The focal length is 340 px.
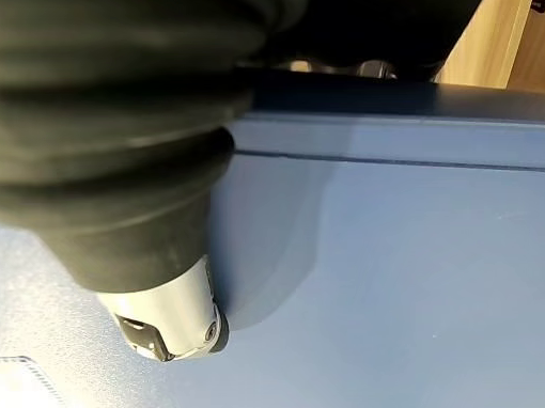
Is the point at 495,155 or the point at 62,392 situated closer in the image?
the point at 495,155

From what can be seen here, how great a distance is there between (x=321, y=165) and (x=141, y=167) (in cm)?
4.8

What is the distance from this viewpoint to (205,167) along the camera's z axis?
0.255 ft

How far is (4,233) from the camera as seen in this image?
0.404ft

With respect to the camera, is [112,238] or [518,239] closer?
[112,238]

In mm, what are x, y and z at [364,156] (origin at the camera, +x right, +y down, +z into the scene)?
(25, -13, 94)

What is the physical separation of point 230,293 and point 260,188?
0.04 meters

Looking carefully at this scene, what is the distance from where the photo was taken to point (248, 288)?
115 mm

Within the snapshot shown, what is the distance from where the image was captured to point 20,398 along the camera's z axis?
0.15m

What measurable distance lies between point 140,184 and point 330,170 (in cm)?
5.1

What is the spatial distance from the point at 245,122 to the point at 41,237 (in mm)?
55

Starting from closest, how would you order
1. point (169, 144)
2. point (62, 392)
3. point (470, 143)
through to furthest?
point (169, 144)
point (470, 143)
point (62, 392)

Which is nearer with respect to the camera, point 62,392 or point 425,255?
point 425,255

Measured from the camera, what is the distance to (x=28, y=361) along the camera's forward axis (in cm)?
14.1

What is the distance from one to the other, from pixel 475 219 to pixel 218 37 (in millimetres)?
89

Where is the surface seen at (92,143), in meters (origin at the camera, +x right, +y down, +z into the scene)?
(-0.033, -0.011, 0.061)

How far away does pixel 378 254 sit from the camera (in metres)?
0.11

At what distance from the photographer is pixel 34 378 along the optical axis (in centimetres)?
14.4

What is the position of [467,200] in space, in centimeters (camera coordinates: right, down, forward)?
(5.7, -0.1, 10.2)

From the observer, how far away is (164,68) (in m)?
0.07

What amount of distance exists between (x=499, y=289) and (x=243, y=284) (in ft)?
0.31

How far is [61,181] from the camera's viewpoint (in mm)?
65

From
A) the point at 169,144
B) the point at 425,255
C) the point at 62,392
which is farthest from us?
the point at 62,392
